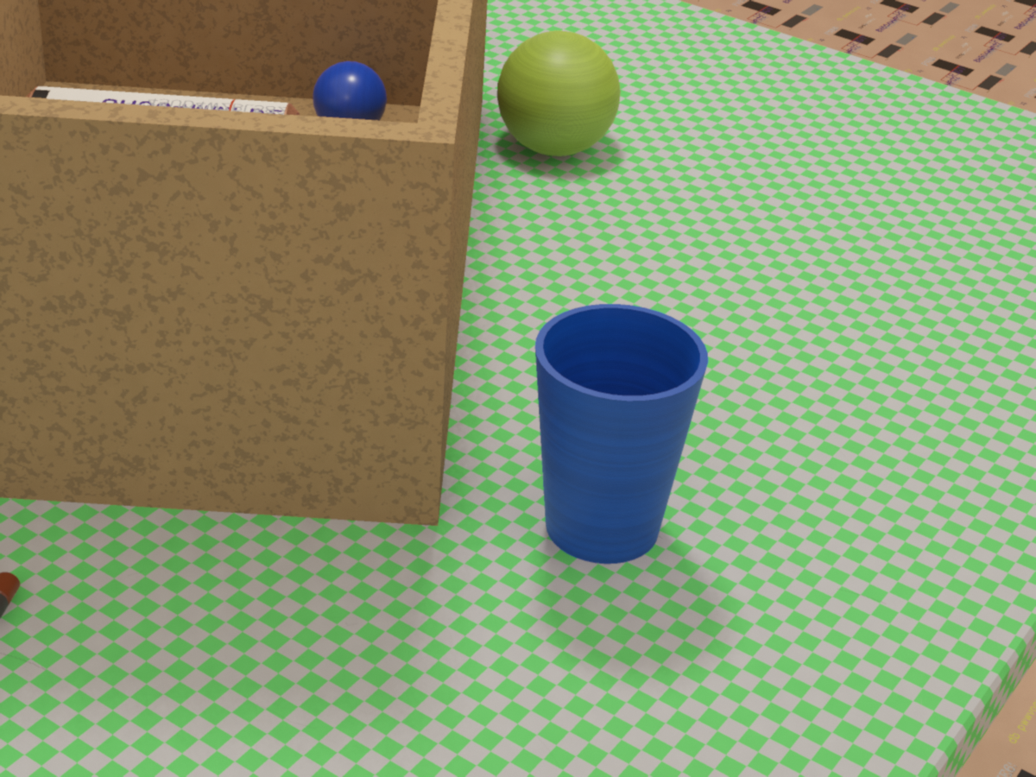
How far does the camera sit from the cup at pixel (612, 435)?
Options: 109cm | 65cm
65cm
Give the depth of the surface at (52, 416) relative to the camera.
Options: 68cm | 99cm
68cm
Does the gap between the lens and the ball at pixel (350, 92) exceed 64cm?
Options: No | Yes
Yes
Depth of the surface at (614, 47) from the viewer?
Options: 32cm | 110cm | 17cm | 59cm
110cm
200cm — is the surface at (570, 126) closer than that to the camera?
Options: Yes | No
Yes
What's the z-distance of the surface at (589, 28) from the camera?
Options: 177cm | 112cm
112cm
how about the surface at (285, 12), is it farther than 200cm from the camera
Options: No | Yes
No
